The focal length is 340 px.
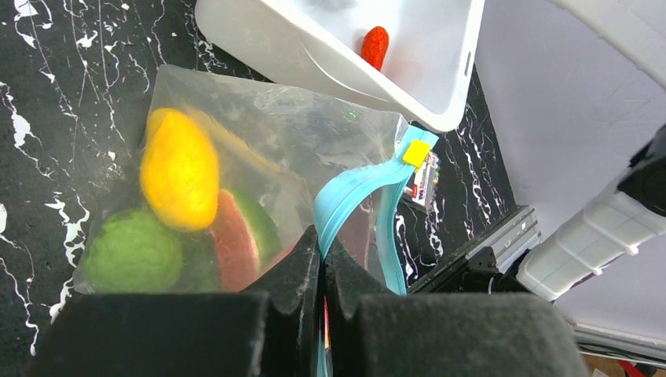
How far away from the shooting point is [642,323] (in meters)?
0.648

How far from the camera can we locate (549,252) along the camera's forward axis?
0.416 metres

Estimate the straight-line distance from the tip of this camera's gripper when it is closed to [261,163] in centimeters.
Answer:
13.6

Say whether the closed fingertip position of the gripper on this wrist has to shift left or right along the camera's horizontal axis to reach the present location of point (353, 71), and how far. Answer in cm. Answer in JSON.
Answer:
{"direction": "right", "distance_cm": 2.7}

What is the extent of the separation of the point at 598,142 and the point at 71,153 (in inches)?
30.61

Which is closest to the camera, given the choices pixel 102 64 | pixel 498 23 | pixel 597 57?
pixel 102 64

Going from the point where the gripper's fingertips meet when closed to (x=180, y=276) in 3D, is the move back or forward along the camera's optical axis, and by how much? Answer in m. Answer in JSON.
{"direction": "forward", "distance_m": 0.133}

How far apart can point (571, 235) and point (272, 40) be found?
1.279 feet

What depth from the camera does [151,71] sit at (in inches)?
13.57

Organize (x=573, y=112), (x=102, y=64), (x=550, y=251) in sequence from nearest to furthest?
(x=102, y=64) → (x=550, y=251) → (x=573, y=112)

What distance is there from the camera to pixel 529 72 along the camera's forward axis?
2.114 feet

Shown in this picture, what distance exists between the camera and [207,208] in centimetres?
28.0

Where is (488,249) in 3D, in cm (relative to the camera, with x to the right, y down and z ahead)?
(30.2, 10.8, 63.2)

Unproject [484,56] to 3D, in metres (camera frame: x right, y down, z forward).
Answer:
(0.325, -0.280, 0.696)

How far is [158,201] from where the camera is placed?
276 mm

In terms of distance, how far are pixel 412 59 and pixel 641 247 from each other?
54.7cm

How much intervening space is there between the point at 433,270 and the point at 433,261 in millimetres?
14

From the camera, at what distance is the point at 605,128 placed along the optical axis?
1.917ft

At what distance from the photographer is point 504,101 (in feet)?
2.287

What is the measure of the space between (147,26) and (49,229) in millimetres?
218

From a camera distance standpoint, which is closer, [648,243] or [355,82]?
[355,82]

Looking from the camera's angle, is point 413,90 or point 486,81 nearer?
point 413,90

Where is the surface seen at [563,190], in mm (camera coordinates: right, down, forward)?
(475, -3, 674)

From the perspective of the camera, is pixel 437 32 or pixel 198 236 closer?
pixel 198 236

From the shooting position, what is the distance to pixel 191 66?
1.206 feet

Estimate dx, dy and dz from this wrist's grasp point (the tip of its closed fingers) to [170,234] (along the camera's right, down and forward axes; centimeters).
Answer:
(-12.8, 1.7, 13.3)

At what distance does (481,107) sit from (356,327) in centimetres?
73.5
